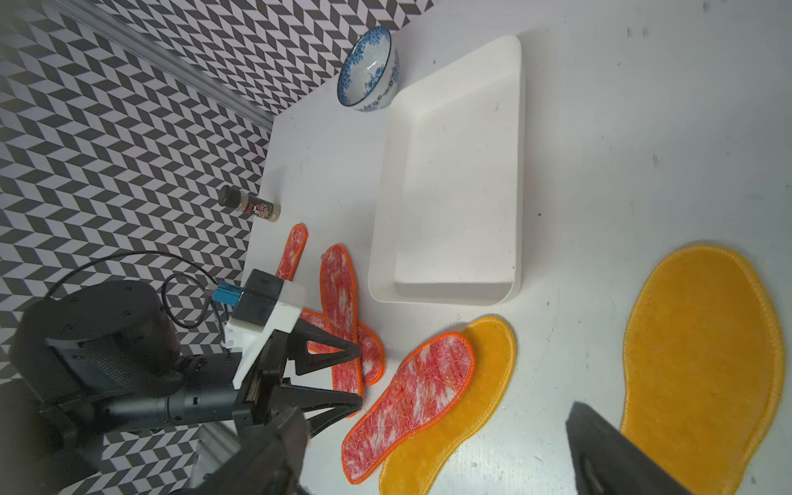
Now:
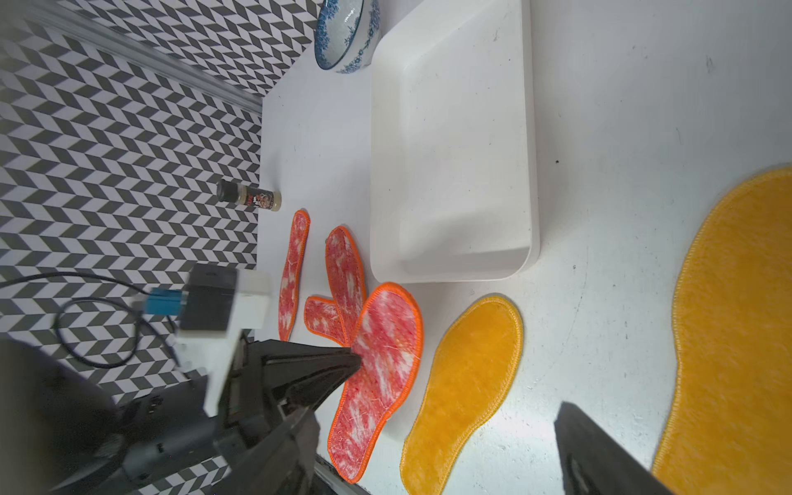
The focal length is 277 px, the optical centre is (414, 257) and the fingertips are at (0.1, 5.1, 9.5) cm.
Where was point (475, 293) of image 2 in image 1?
[462, 317]
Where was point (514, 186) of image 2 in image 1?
[502, 230]
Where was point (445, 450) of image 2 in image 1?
[429, 462]
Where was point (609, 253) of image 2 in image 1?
[576, 295]
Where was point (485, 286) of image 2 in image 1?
[470, 312]
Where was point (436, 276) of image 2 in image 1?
[426, 299]
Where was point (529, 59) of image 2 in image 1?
[523, 130]
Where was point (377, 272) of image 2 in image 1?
[372, 290]
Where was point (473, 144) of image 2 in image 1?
[470, 191]
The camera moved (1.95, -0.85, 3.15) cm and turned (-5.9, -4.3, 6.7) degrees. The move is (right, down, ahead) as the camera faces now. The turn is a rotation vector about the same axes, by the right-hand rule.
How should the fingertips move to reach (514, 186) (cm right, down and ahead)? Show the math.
In image 1: (502, 230)
Lens distortion: small
Corrected for the turn = (502, 230) rotated by (5.9, 4.3, -6.7) degrees = (522, 188)
Parallax in x = 522 - 514 = 8 px, too small to triangulate
Depth by eye ≈ 24.3 cm
Right of the camera ≈ 8.7 cm
Down from the camera ≈ -5.9 cm
From the fingertips = (right, down, depth) - fingertips = (8.7, -5.9, 24.3) - (0.1, 5.1, 9.5) = (8.6, -11.0, 14.8) cm
Would closing now pinch that exact spot? no
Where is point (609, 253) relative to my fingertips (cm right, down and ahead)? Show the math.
In image 1: (576, 295)
Lens distortion: small
Corrected for the turn = (576, 295) rotated by (5.9, 4.3, -6.7) degrees = (606, 246)
Parallax in y = 246 - 253 = -7 px, too small to triangulate
Depth by eye ≈ 19.7 cm
Right of the camera = (x - centre x) * depth / focal length = (609 - 414) * 19.7 / 277 = 13.9 cm
Down from the camera = (y - centre y) * depth / focal length = (253 - 257) * 19.7 / 277 = -0.3 cm
From the fingertips = (right, down, depth) - fingertips = (13.9, -0.3, 19.7) - (0.1, 5.1, 9.5) = (13.8, -5.4, 10.2) cm
Would closing now pinch that exact spot? no
